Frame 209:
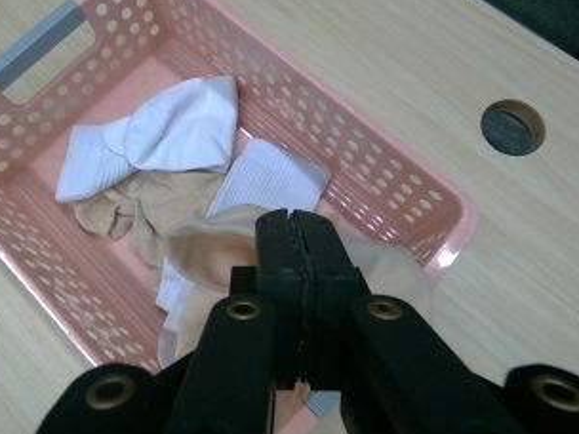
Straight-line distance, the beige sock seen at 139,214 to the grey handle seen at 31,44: 135 millimetres.
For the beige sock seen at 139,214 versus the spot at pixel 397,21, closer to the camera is the beige sock seen at 139,214.
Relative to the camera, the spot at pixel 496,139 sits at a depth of 348 millimetres.
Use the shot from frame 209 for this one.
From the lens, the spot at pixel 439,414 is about 52 millimetres away.
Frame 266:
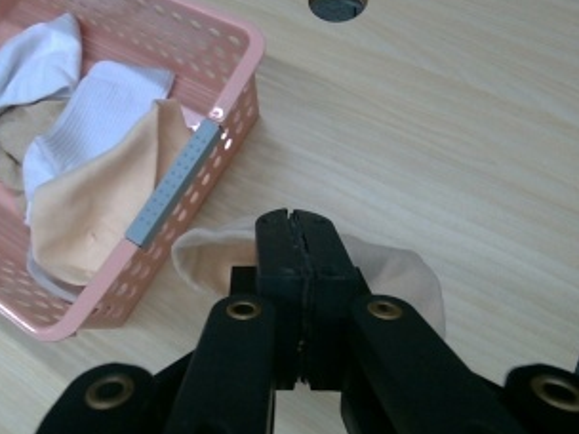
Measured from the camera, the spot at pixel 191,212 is 286 millimetres away.
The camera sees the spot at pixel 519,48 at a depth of 330 millimetres.
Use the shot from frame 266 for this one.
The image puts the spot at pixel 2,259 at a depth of 270 millimetres.
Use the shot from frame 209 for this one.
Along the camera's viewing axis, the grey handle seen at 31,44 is 263 millimetres out.
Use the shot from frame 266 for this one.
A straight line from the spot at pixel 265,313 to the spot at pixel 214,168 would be 226 millimetres long.
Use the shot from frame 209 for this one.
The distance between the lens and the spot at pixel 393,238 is 315 millimetres.
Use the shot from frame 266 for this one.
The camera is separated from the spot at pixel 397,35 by 339 millimetres.
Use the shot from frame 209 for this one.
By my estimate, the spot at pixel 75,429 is 48 millimetres from the camera.
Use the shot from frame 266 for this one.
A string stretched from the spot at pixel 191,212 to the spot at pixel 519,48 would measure 277 millimetres.
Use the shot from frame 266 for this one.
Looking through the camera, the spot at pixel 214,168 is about 286 millimetres away.
